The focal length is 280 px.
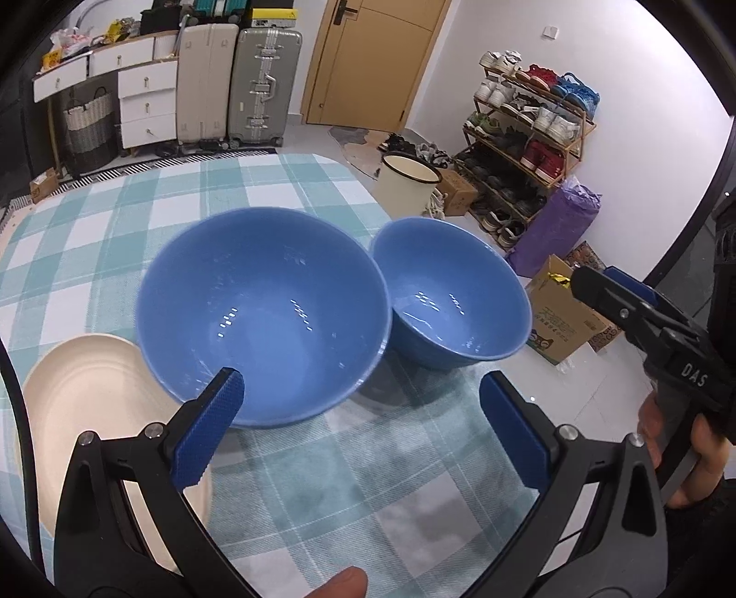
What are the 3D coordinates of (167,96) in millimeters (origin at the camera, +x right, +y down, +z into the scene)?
(-1268, -1265, 1214)

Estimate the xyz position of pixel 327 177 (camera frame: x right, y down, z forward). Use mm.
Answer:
(-68, -237, 574)

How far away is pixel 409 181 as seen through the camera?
3.947 ft

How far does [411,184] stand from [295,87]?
167.5 centimetres

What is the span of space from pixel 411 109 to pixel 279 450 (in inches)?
123.07

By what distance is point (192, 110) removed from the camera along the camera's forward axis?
1.37 meters

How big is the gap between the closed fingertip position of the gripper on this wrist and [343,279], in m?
0.14

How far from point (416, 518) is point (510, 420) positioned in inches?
8.39

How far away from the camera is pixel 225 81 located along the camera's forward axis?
131.9 cm

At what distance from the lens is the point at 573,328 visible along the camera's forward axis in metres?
1.04

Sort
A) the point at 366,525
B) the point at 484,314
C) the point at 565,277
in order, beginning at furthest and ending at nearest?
the point at 565,277 → the point at 484,314 → the point at 366,525

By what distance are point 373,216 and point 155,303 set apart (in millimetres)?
407

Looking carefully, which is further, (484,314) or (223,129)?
(223,129)

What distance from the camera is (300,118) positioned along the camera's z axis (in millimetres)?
2239

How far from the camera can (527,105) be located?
4.225ft

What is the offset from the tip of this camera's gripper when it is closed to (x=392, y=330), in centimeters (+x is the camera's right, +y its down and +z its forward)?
(3.3, 0.6, 14.0)

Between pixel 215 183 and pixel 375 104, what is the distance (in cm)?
250.3

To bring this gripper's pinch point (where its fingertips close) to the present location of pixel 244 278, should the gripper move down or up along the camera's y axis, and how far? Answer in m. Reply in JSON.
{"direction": "up", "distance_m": 0.045}

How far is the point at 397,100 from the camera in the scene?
2.38m

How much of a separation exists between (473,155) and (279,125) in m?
1.45

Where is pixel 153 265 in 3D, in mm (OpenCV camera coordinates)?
(-174, -19, 193)

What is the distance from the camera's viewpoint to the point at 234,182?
0.48 meters

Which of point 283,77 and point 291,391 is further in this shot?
point 283,77

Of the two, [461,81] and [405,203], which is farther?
[461,81]

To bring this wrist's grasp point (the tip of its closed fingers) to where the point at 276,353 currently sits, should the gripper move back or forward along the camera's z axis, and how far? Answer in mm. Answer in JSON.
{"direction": "forward", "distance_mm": 132}

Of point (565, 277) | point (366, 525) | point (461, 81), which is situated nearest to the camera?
point (366, 525)

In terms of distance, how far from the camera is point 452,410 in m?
0.29
